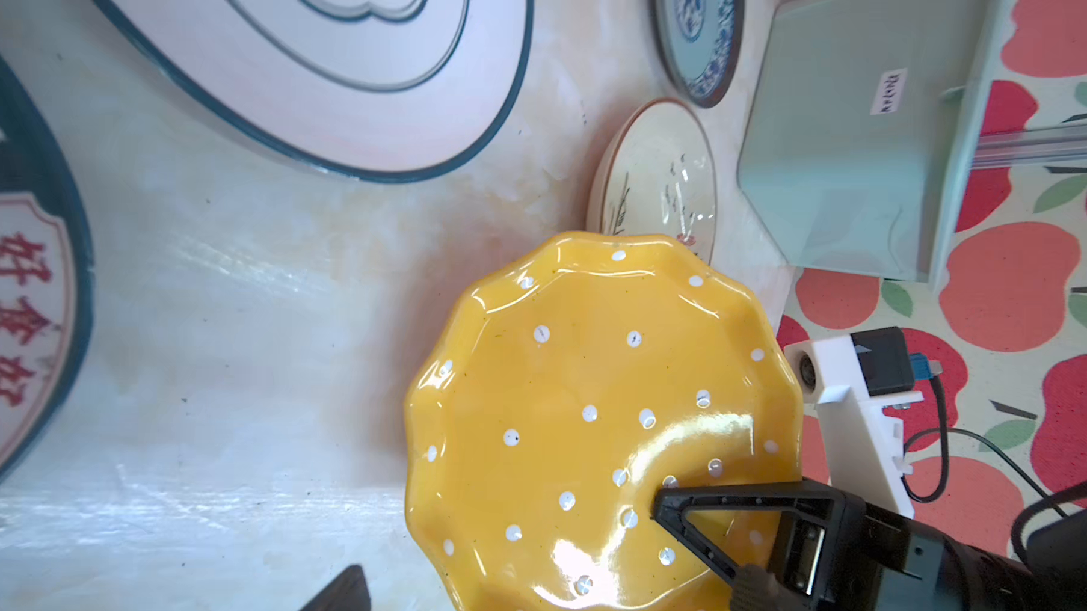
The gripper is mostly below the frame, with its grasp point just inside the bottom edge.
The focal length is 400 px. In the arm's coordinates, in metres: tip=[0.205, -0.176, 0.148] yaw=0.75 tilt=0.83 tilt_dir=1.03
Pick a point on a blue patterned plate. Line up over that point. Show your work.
Blue patterned plate: pixel (699, 26)
Where the gripper would land: (328, 414)
Offset right in the image: about 0.328 m
Offset up in the image: about 0.240 m
Image right, in the arm's axes = (cos(yaw), sin(yaw)) = (cos(0.75), sin(0.75)) = (0.732, 0.682)
Image up, in the arm's axes = (-sin(yaw), cos(yaw)) = (-0.682, 0.732)
Move = offset right * image right + offset up * image up = 0.328 * (0.732, 0.682) + 0.240 * (-0.682, 0.732) = (0.076, 0.399) m
Target = tip + move = (0.205, -0.176) + (0.076, 0.399) = (0.281, 0.223) m
Distance to move = sqrt(0.076^2 + 0.399^2) = 0.406 m
Lined up to begin with (within 0.02 m)? 0.406 >= 0.02, so no
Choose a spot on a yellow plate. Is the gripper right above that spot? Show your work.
Yellow plate: pixel (607, 379)
Where the gripper would land: (328, 414)
Offset right in the image: about 0.107 m
Offset up in the image: about 0.009 m
Image right, in the arm's axes = (cos(yaw), sin(yaw)) = (cos(0.75), sin(0.75)) = (0.732, 0.682)
Image up, in the arm's axes = (-sin(yaw), cos(yaw)) = (-0.682, 0.732)
Move = offset right * image right + offset up * image up = 0.107 * (0.732, 0.682) + 0.009 * (-0.682, 0.732) = (0.072, 0.080) m
Target = tip + move = (0.205, -0.176) + (0.072, 0.080) = (0.277, -0.096) m
Distance to move = sqrt(0.072^2 + 0.080^2) = 0.108 m
Lined up (within 0.02 m)? 0.108 >= 0.02, so no
